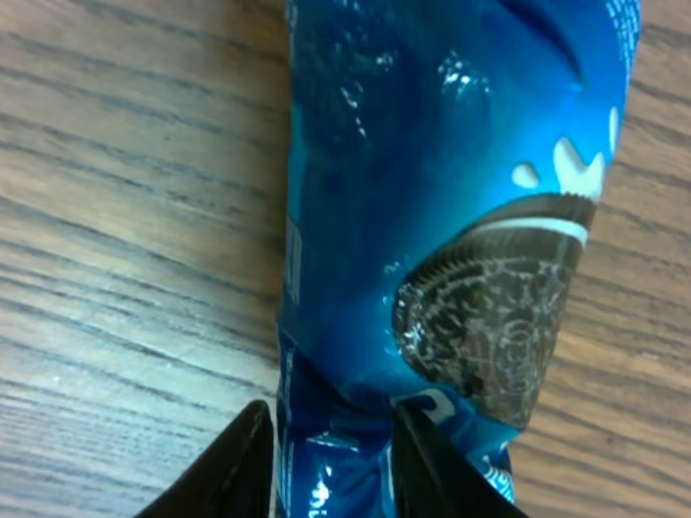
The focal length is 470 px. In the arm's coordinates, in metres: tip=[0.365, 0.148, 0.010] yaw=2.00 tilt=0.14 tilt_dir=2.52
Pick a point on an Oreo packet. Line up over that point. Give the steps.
Oreo packet: at (459, 94)
Where the gripper would land: (328, 428)
Gap right in the image ≈ 0.021 m
Gap up in the image ≈ 0.064 m
Image right, in the arm's axes = (cos(yaw), sin(yaw)) = (cos(2.00), sin(2.00)) = (-0.416, 0.909)
Image up, in the arm's axes = (-sin(yaw), cos(yaw)) = (-0.909, -0.416)
Move = gap right × image right + gap up × image up = 0.021 × (-0.416, 0.909) + 0.064 × (-0.909, -0.416) = (-0.067, -0.008) m
New position = tip + move = (0.365, 0.148) + (-0.067, -0.008) = (0.298, 0.140) m
Length of the move = √((-0.067)² + (-0.008)²) = 0.067 m
Lined up already (within 0.02 m)? 0.067 ≥ 0.02, so no
